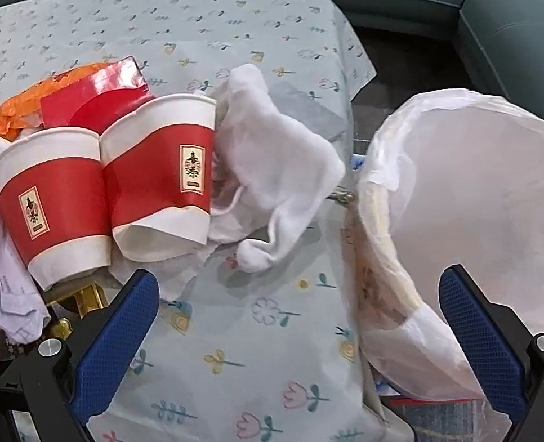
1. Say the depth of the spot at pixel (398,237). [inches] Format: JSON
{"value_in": 16}
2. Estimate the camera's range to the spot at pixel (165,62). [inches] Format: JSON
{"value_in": 12}
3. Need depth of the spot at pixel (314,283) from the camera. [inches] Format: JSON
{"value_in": 8}
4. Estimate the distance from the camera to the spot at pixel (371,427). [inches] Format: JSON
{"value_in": 7}
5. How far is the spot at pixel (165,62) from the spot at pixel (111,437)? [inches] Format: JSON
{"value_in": 13}
